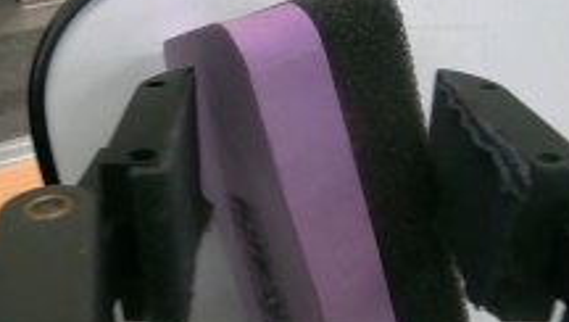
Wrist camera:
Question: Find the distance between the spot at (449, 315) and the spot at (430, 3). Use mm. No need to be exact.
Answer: approximately 81 millimetres

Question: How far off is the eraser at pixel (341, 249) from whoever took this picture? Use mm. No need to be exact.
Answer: approximately 101 millimetres

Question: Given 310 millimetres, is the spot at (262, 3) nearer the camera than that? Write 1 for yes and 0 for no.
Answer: 1

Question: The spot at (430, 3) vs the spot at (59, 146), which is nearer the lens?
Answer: the spot at (59, 146)

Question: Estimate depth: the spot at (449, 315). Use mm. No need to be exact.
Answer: approximately 108 millimetres

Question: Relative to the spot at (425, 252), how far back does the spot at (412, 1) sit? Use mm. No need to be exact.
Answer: approximately 41 millimetres

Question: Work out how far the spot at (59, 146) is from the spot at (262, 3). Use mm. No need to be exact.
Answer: approximately 54 millimetres

